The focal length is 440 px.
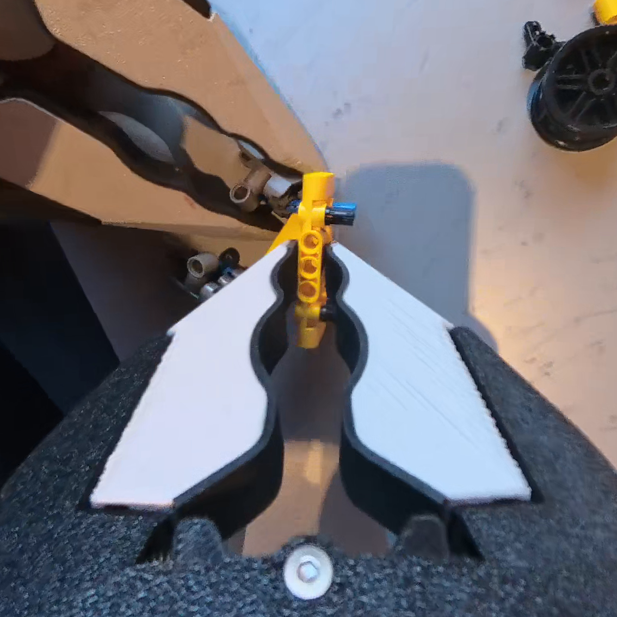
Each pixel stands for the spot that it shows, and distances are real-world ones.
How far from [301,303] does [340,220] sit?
0.030 m

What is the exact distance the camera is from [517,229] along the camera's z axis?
149 mm

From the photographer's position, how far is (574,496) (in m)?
0.065

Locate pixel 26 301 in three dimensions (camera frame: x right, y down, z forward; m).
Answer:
(-0.203, -0.007, 0.317)

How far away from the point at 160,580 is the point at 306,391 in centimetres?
12.3

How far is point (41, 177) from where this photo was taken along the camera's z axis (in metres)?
0.124

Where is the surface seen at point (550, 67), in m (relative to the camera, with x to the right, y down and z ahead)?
(0.070, -0.070, 0.124)

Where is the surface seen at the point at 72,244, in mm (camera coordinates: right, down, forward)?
(-106, -30, 197)

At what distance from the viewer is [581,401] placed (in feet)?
0.485

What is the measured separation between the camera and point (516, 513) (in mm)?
63

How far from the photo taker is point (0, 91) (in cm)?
11.4

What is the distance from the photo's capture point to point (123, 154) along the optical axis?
0.127 meters

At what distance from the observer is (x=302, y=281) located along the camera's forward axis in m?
0.139

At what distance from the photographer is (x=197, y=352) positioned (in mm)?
91
